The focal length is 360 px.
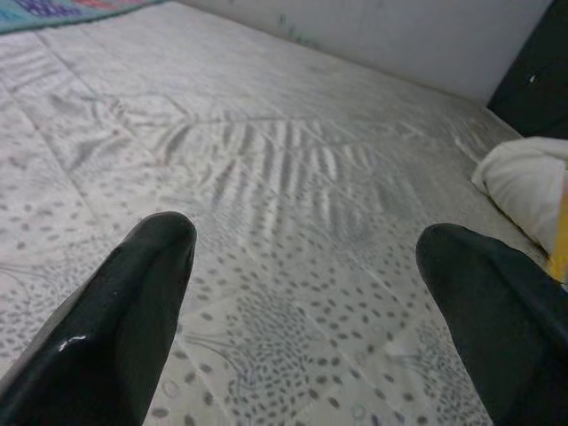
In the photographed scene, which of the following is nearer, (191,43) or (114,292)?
(114,292)

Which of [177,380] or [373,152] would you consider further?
[373,152]

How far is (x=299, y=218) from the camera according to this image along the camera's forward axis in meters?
0.42

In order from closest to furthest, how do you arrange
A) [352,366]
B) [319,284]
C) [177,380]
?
[177,380], [352,366], [319,284]

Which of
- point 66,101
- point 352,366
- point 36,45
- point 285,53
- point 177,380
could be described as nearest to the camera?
point 177,380

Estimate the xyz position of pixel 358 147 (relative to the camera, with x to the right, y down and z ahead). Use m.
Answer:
(0.134, -0.118, 0.668)

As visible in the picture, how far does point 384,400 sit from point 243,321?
0.401ft

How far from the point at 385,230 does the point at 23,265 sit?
38.0 centimetres

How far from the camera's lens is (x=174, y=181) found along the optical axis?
41.1cm

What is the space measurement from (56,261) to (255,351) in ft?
0.57

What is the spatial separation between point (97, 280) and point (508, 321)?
0.08 m

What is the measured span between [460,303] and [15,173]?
0.41 metres

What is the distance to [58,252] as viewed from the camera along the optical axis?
28.8 centimetres

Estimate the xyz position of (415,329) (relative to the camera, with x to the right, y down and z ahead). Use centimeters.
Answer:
(12.1, 11.1, 33.3)

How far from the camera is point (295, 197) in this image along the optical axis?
459mm

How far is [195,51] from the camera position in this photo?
2.773ft

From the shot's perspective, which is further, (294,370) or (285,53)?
(285,53)

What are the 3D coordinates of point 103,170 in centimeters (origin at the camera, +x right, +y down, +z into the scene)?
(-20.0, -4.4, 38.9)

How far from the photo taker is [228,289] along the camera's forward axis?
307 mm

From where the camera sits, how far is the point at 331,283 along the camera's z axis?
350 millimetres

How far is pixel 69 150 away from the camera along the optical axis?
1.316 feet

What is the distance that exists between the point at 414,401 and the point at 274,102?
23.44 inches

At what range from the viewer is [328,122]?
0.73 m
